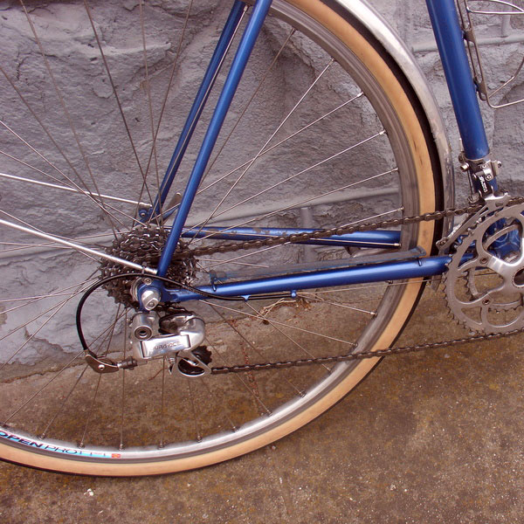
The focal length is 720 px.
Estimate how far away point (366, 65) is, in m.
0.731
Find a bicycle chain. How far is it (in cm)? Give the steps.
Pixel: (344, 231)
Edge pixels: (213, 368), (517, 331)
Apparent size = sqrt((517 - 213)**2 + (368 - 331)**2) = 306 px
True size ~ 33.6 cm
Distance = focal length * true size / apparent size = 720 * 33.6 / 306 = 79.1 cm
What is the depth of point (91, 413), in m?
0.980
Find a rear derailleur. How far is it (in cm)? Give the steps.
Pixel: (162, 344)
Edge pixels: (86, 355), (203, 338)
Apparent size = sqrt((203 - 86)**2 + (355 - 338)**2) = 118 px
True size ~ 13.1 cm
Distance = focal length * true size / apparent size = 720 * 13.1 / 118 = 79.9 cm
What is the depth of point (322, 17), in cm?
70.5
